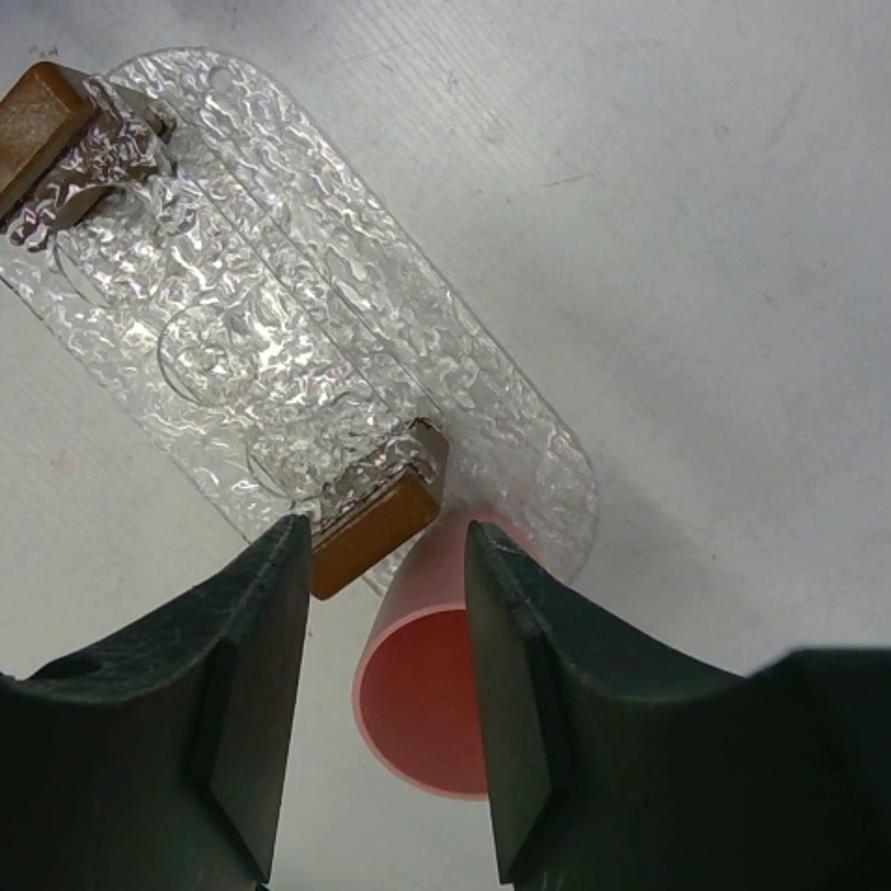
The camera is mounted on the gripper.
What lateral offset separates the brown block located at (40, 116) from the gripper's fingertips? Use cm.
10.7cm left
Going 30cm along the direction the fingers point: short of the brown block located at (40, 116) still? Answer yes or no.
No
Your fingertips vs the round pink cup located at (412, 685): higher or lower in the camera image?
Higher
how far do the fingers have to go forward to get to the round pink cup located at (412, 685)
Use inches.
1.1in
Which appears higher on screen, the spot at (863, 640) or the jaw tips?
The jaw tips
